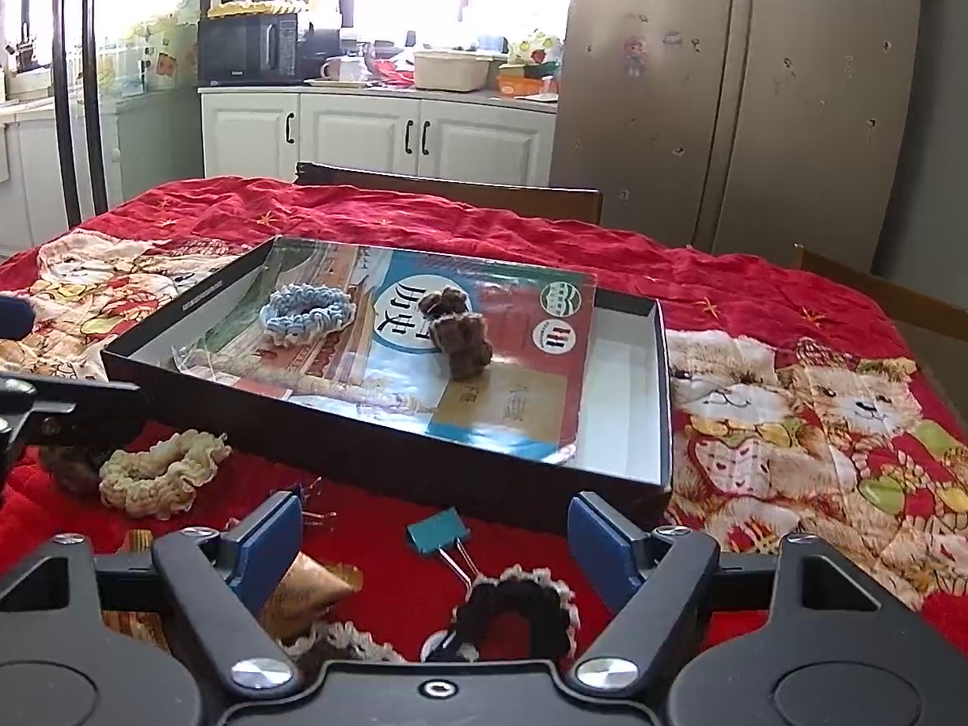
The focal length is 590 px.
Question: Ignoring horizontal offset, is the light-blue scrunchie at x=297, y=312 down or up from the black shallow box at x=623, y=433 in the frame?
[A] down
[B] up
Answer: B

Question: Compared with the black shallow box at x=623, y=433, is the light-blue scrunchie at x=297, y=312 further right or left in the photo?
[A] right
[B] left
Answer: B

Question: Estimate the width of the light-blue scrunchie at x=297, y=312: is it above 0.1 m?
[A] No
[B] Yes
Answer: A

